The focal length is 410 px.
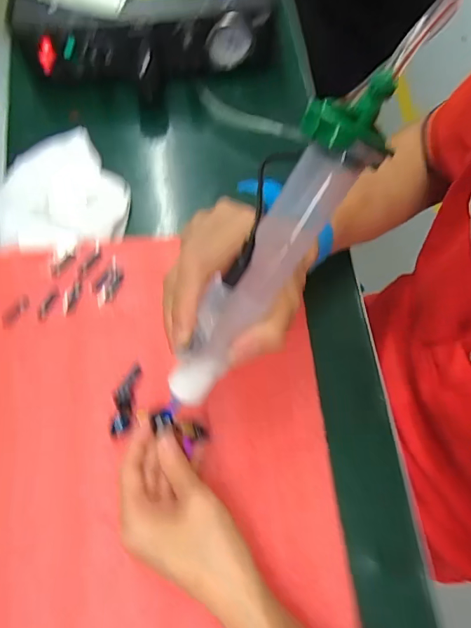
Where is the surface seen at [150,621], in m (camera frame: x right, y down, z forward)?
(-0.056, 0.203, 0.254)

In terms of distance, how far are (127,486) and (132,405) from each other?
2.58 inches

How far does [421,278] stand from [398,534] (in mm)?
195

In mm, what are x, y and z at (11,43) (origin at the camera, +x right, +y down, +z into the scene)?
(-197, -235, 362)

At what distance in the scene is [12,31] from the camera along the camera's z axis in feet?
1.164

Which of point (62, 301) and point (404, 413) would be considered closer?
point (62, 301)

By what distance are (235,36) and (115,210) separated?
0.635 feet

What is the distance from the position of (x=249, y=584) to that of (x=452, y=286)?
0.231m

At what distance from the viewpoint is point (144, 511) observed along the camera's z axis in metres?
0.227

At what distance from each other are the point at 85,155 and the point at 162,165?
7.2 cm

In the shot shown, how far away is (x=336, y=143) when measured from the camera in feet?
0.541

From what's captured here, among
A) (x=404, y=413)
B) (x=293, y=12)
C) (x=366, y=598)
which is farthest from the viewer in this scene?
(x=293, y=12)

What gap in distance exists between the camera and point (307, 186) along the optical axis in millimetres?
189

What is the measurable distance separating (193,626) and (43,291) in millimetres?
266

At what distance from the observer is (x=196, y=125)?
39.0 cm

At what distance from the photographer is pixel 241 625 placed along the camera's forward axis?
0.677ft

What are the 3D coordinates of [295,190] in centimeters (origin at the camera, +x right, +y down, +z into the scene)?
(2.5, -5.4, 19.3)

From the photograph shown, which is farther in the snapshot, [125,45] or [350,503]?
[125,45]

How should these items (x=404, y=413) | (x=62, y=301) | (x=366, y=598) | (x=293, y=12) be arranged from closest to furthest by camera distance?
(x=366, y=598) < (x=62, y=301) < (x=404, y=413) < (x=293, y=12)

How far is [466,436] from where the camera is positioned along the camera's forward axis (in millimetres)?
277

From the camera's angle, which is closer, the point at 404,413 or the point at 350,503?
the point at 350,503

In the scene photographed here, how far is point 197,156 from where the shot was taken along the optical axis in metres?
0.393

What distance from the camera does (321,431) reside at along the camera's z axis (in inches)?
11.71
